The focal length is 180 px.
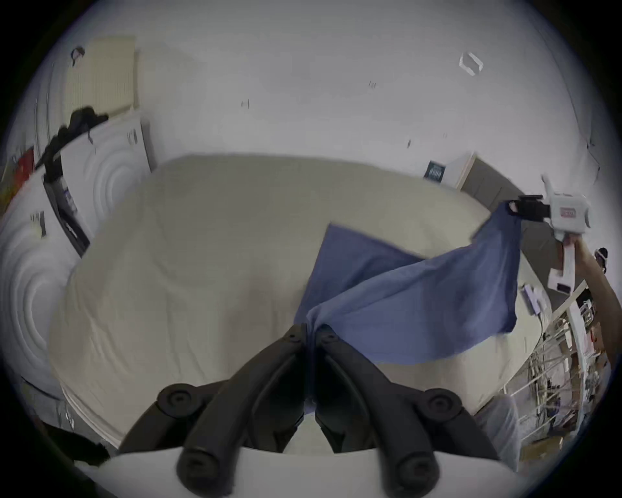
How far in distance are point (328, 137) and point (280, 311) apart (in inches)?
37.30

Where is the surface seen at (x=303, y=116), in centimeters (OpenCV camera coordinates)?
(-4.4, -69.9, 79.9)

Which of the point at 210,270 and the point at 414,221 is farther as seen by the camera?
the point at 414,221

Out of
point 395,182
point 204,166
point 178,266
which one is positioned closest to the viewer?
point 178,266

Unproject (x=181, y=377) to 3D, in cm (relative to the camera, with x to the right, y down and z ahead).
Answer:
(-20.8, 20.4, 19.7)

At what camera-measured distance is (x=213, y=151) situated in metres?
0.864

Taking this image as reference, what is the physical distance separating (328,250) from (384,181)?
2.048 ft

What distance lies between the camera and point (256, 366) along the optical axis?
0.067 metres

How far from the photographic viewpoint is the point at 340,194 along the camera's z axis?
63.7 centimetres

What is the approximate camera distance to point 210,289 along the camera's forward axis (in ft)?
1.026

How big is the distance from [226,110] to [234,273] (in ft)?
2.985

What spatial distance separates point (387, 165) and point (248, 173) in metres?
0.848

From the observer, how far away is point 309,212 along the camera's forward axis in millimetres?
520

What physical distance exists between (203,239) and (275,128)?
0.762 m

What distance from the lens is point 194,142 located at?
79.6 cm

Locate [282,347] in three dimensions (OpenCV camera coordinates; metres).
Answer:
(-0.015, 0.049, 0.083)

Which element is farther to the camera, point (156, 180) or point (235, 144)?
point (235, 144)

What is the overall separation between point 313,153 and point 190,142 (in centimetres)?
73.3

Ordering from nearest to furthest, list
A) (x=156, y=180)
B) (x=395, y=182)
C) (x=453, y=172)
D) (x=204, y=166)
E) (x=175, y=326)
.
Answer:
(x=175, y=326)
(x=156, y=180)
(x=204, y=166)
(x=395, y=182)
(x=453, y=172)

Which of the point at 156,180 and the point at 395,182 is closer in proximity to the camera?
the point at 156,180

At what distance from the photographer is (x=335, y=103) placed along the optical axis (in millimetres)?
759

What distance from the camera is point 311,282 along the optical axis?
35.7 cm

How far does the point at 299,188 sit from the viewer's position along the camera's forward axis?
62.7cm
